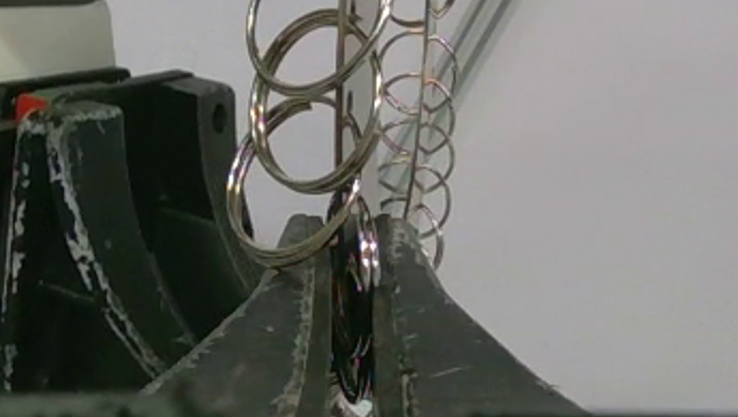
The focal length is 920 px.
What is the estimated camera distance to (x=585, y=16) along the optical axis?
0.821 metres

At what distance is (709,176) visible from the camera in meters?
0.700

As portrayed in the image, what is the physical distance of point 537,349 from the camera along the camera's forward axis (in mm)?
818

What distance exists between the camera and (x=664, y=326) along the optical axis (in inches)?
28.21

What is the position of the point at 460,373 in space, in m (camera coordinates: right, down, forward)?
(0.008, 0.015, 0.086)

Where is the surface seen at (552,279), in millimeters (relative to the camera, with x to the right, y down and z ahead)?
(160, 60, 813)

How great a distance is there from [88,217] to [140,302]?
21 mm

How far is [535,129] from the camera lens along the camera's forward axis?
33.64 inches

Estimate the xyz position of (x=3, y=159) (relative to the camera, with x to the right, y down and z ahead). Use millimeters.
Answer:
(-76, -10, 189)

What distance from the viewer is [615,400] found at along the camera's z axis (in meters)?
0.744

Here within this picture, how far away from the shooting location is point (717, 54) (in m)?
0.705

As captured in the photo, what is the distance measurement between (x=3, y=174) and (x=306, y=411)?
138mm

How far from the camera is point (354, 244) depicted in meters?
0.128

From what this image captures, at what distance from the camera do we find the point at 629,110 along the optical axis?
770mm

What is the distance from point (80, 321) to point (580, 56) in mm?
694

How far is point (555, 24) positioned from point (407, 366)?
2.634 feet
